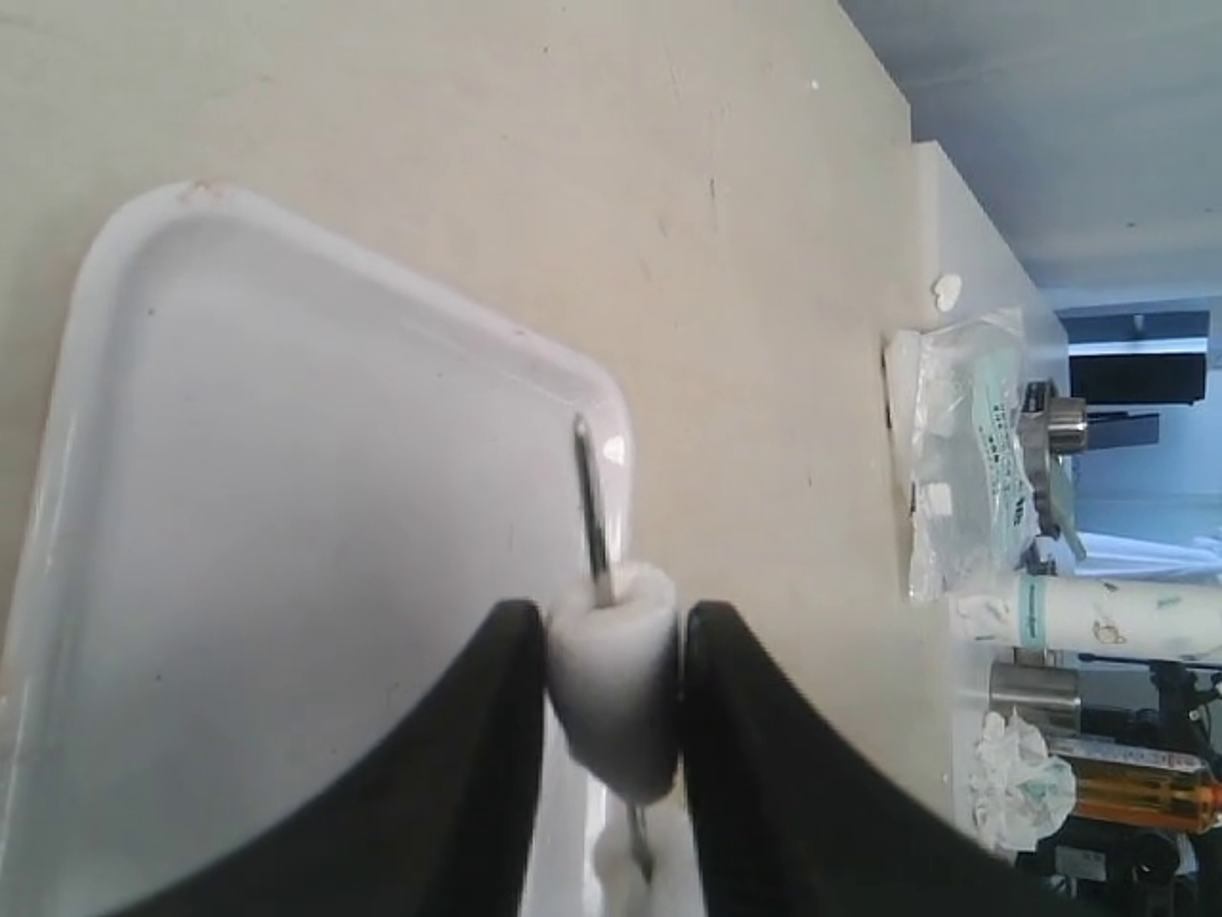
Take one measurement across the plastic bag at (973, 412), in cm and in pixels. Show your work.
True span ≈ 21.4 cm
Endpoints: (973, 319), (973, 579)
Span in pixels = 579 − 319 = 260 px
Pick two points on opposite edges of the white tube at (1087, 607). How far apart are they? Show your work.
True span ≈ 6.3 cm
Endpoints: (1084, 653), (1089, 580)
Span in pixels = √((1089 − 1084)² + (653 − 580)²) = 73 px
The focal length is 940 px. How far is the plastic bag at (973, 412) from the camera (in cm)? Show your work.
Distance from the camera = focal length × true span ÷ span in pixels = 940 × 21.4 ÷ 260 = 77.4 cm
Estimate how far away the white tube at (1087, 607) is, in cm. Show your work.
Distance from the camera = focal length × true span ÷ span in pixels = 940 × 6.3 ÷ 73 = 81.1 cm
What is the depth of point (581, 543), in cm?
30.4
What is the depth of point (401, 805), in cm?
7.2
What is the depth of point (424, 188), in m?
0.253
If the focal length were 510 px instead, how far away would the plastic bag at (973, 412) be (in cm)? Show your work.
Distance from the camera = focal length × true span ÷ span in pixels = 510 × 21.4 ÷ 260 = 42.0 cm
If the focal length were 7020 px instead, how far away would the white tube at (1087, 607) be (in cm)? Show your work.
Distance from the camera = focal length × true span ÷ span in pixels = 7020 × 6.3 ÷ 73 = 605.8 cm
